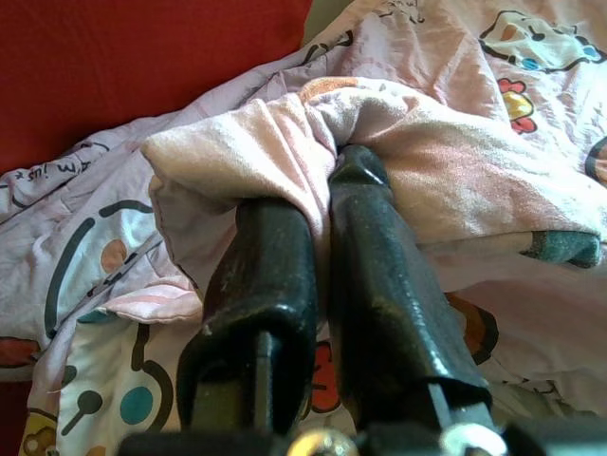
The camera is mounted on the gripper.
Query: The point at [27, 357] is how far from the camera?
A. 187 millimeters B. 386 millimeters
Result: B. 386 millimeters
Query: Distance of the point at [424, 186] from the lens?
A. 92 millimeters B. 44 millimeters
Result: A. 92 millimeters
Query: Report the point-to-point distance between the point at [524, 31] and the point at [27, 357].
A. 4068 millimeters B. 860 millimeters C. 1870 millimeters D. 8847 millimeters
Result: B. 860 millimeters
